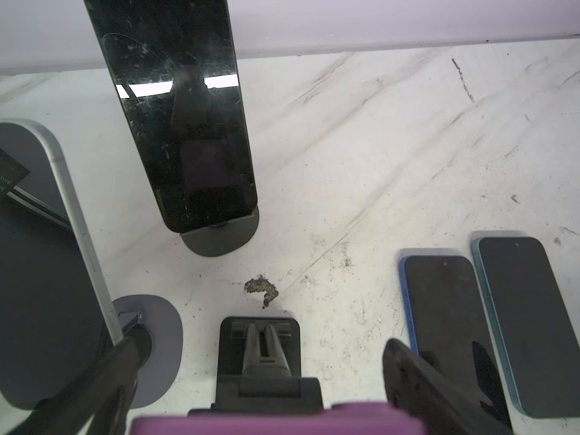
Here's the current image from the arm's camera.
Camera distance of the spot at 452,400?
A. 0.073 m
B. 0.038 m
A

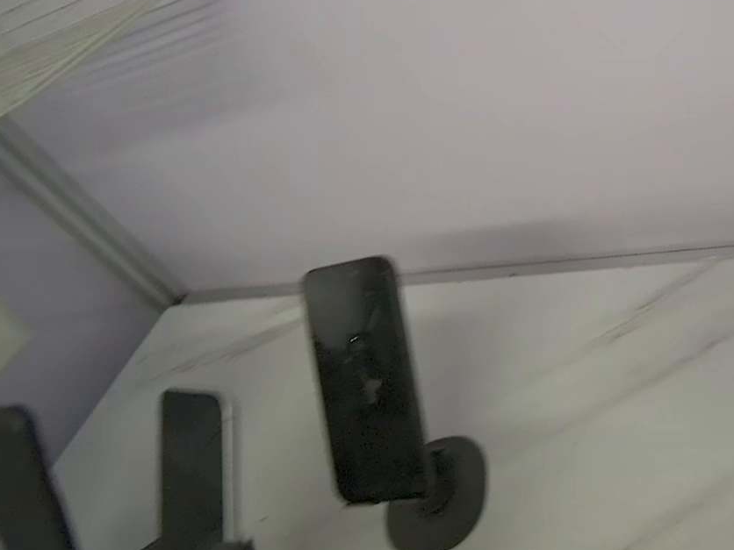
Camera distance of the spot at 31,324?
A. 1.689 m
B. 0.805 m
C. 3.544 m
B

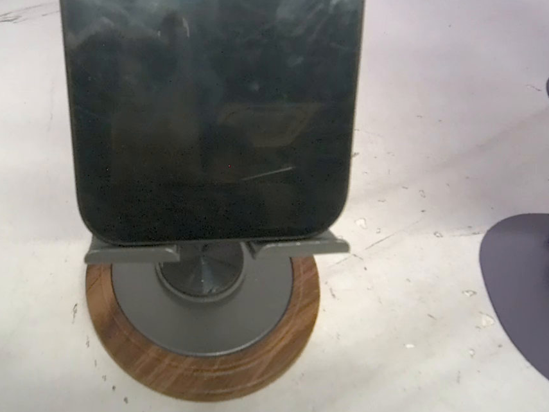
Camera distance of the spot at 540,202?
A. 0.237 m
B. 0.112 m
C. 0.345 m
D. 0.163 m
A

